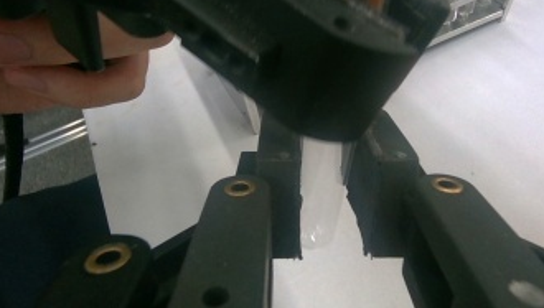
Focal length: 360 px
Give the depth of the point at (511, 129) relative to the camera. 229 mm.
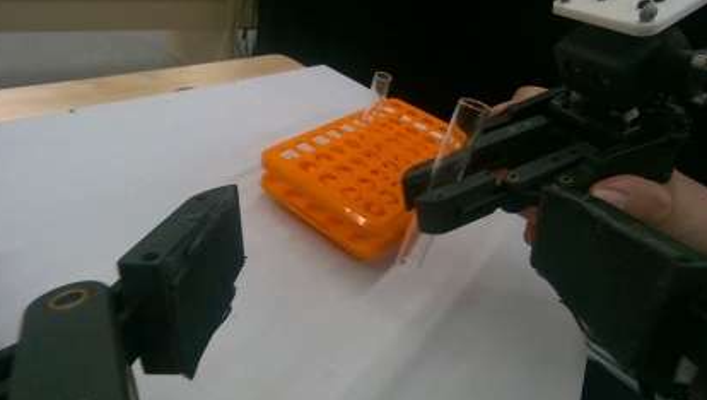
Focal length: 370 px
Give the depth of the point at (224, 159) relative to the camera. 367 mm.
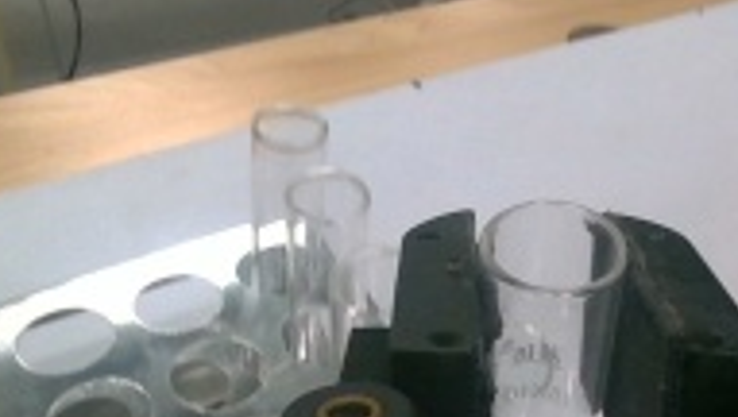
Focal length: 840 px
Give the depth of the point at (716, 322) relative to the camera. 81 mm.
